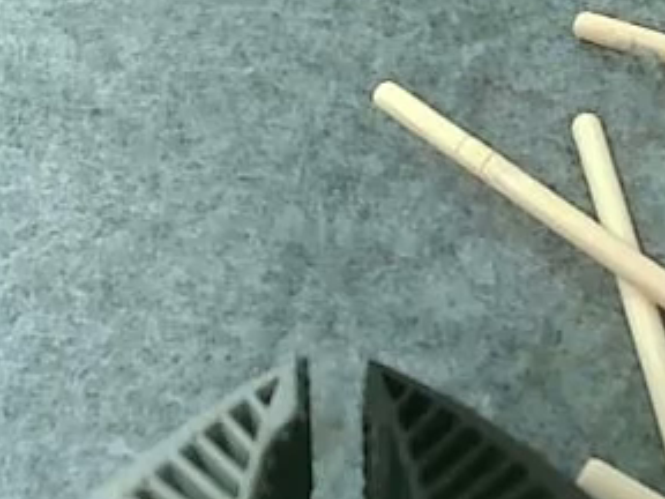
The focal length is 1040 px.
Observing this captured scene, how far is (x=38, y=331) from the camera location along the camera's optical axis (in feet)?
0.64

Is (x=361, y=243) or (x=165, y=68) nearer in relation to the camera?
(x=361, y=243)

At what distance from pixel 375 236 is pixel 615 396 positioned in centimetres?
5.2

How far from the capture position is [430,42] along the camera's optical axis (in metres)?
0.21

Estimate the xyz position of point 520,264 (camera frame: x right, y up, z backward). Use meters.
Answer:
(0.034, -0.003, -0.188)

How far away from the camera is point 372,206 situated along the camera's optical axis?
7.73 inches

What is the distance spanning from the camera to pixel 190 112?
0.686ft

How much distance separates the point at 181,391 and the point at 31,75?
0.08m

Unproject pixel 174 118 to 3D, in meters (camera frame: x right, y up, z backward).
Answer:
(-0.031, 0.026, -0.209)

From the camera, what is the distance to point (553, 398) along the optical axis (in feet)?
0.58

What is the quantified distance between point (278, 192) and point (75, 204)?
39 millimetres

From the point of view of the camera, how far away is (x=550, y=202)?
188mm

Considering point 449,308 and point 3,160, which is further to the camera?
point 3,160

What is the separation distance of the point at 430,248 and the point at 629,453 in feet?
0.17

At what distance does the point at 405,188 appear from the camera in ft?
0.65

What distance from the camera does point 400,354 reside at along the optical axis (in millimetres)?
184

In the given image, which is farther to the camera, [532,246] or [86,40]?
[86,40]

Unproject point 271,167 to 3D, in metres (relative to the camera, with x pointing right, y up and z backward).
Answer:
(-0.012, 0.016, -0.202)

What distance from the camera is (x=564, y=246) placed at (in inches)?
7.43

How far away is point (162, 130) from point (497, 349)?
79mm
